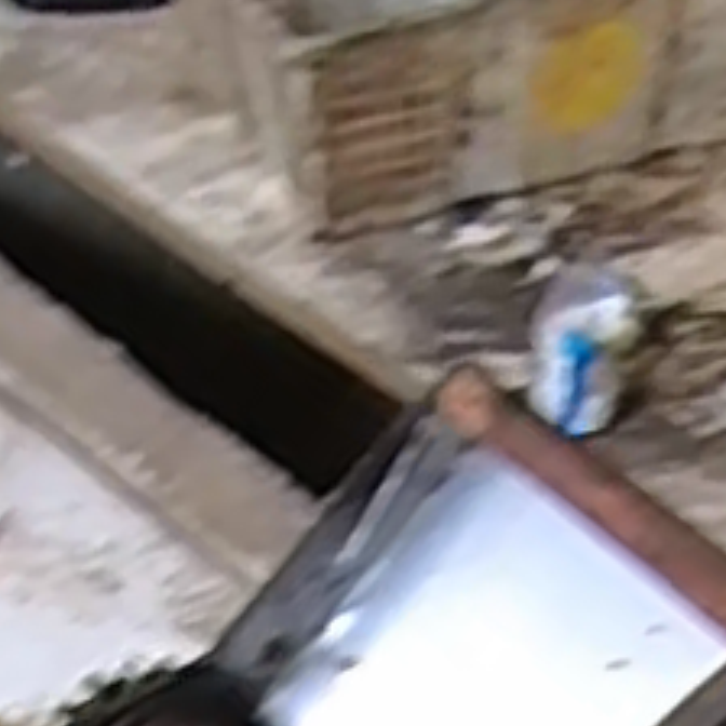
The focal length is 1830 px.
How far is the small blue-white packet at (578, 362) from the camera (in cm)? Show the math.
Edge pixels: (608, 266), (555, 427)
Actual size ≈ 10.8 cm
Size in the image = √((608 − 555)² + (427 − 266)²) = 169 px
Depth = focal length × actual size ÷ size in the image = 1830 × 10.8 ÷ 169 = 116.9 cm
